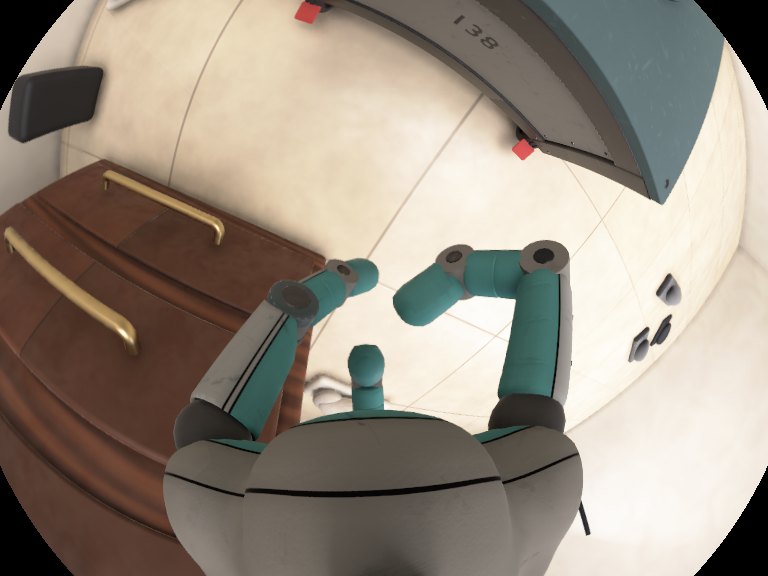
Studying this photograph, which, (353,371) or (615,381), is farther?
(615,381)

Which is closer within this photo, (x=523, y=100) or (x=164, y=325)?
(x=164, y=325)

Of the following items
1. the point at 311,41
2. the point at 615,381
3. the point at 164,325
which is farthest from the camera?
the point at 615,381

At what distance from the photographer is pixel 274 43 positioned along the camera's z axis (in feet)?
0.80

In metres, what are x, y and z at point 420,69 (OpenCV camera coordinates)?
(0.058, -0.345, 0.296)

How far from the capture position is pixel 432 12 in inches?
5.46

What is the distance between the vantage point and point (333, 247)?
483 millimetres

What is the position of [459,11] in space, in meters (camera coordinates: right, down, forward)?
(0.065, -0.239, 0.119)

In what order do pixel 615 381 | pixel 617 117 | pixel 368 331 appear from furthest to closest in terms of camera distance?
pixel 615 381, pixel 368 331, pixel 617 117

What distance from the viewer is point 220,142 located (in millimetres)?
331

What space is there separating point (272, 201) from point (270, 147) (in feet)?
0.33

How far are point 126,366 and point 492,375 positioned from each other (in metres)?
0.96

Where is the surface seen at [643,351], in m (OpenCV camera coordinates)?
(1.436, 0.351, 0.853)

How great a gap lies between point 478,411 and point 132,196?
1358mm

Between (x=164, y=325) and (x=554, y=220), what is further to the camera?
(x=554, y=220)

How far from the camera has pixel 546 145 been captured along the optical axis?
0.29 metres

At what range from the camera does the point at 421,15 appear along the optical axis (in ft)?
0.50

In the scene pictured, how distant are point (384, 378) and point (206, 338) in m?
0.63

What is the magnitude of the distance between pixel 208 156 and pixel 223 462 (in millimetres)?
498

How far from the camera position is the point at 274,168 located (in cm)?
37.8

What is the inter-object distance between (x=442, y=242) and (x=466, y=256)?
400mm

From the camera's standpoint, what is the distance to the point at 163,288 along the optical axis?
0.23 meters

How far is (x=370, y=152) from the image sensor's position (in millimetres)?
380
